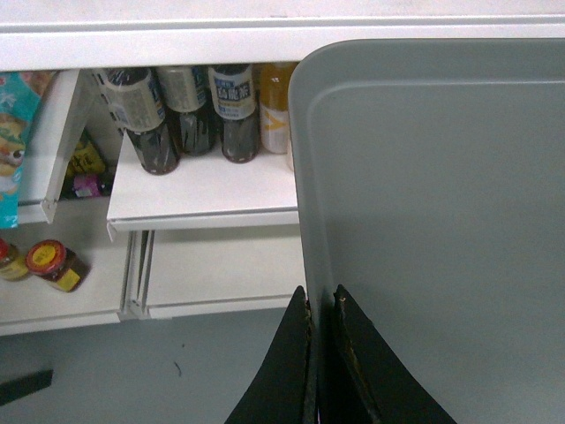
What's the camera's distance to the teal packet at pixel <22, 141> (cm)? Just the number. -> 51.4
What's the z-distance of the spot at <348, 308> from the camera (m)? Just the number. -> 0.083
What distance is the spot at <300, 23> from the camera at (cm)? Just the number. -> 30.5
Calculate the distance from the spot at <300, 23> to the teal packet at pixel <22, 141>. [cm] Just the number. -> 45.2
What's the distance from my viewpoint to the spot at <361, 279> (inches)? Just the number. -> 4.2
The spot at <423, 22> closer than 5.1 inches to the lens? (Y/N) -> N
